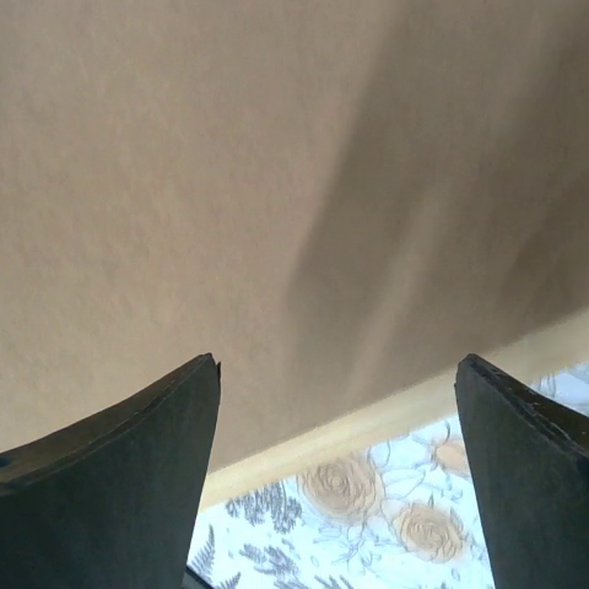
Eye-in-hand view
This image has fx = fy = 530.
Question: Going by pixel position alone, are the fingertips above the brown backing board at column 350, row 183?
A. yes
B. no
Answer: B. no

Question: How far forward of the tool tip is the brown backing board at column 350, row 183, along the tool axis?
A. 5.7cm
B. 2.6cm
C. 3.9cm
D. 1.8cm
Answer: A. 5.7cm

